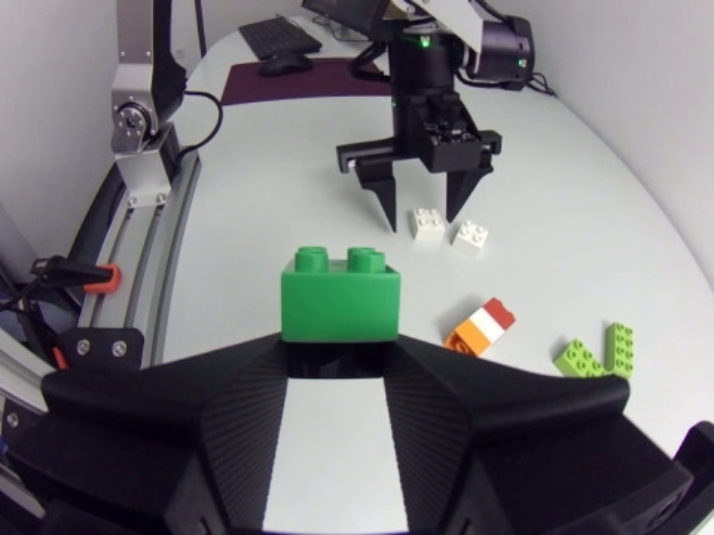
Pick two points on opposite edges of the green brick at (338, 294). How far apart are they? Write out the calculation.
Physical size ≈ 3.2 cm
Endpoints: (281, 294), (399, 294)
Apparent size = 399 − 281 = 118 px
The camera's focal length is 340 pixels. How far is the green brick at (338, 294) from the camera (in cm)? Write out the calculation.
Depth = focal length × physical size / apparent size = 340 × 3.2 / 118 = 9.2 cm
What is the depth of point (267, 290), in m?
0.32
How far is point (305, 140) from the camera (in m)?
0.49
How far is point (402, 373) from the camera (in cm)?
7.8
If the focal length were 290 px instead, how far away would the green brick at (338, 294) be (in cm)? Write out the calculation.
Depth = focal length × physical size / apparent size = 290 × 3.2 / 118 = 7.9 cm
